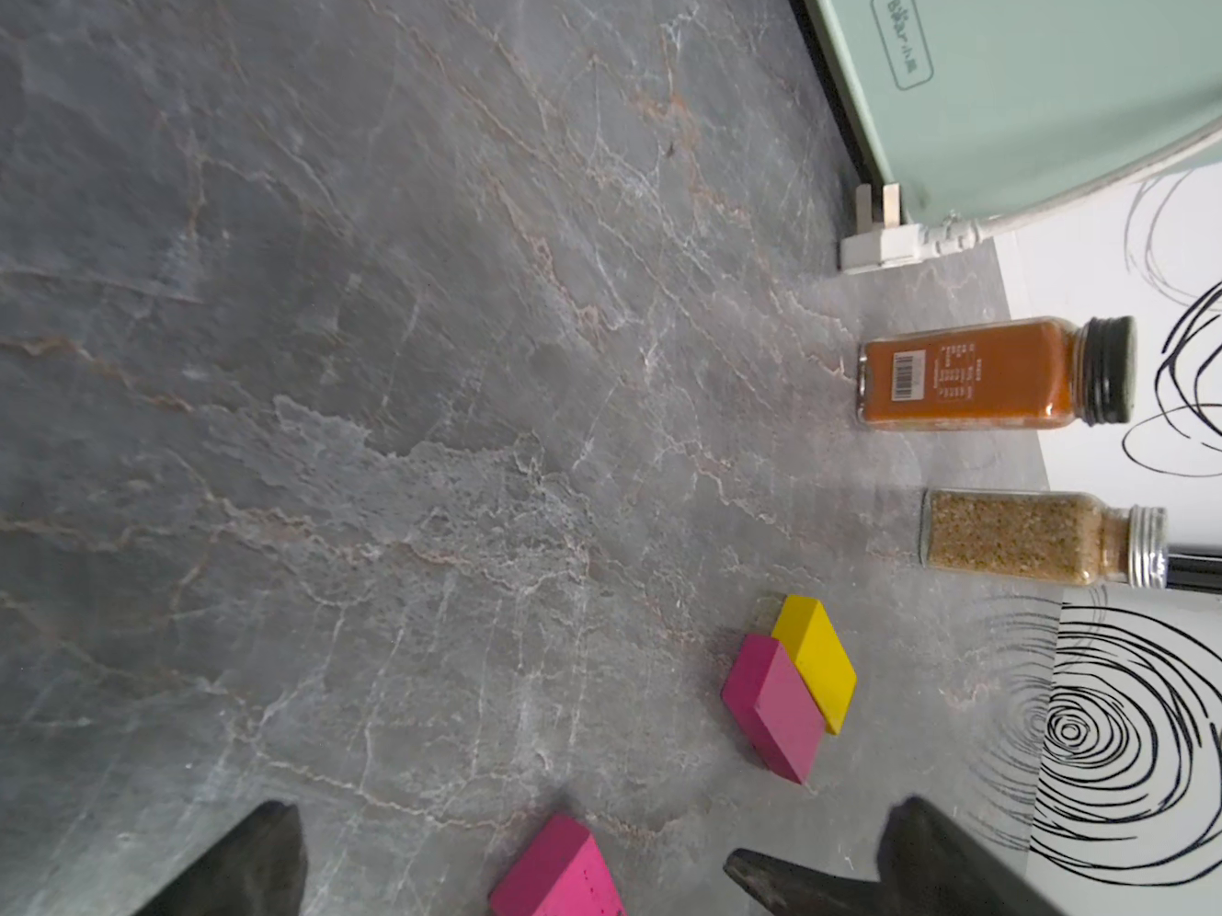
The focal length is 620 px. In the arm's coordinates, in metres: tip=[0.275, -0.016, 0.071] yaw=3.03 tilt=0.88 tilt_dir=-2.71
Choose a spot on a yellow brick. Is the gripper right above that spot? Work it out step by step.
Yellow brick: pixel (805, 628)
Where the gripper would land: (382, 703)
Offset right in the image ≈ 0.179 m
Offset up in the image ≈ -0.018 m (as if seen from straight overhead; perspective puts the point's pixel above the landing spot)
Image right, in the arm's axes = (cos(yaw), sin(yaw)) = (cos(3.03), sin(3.03)) = (-0.994, 0.111)
Image up, in the arm's axes = (-sin(yaw), cos(yaw)) = (-0.111, -0.994)
Move = offset right × image right + offset up × image up = 0.179 × (-0.994, 0.111) + (-0.018) × (-0.111, -0.994) = (-0.176, 0.038) m
Target = tip + move = (0.275, -0.016) + (-0.176, 0.038) = (0.099, 0.022) m
Distance to move = √((-0.176)² + 0.038²) = 0.180 m
Lined up (within 0.02 m)? 0.180 ≥ 0.02, so no
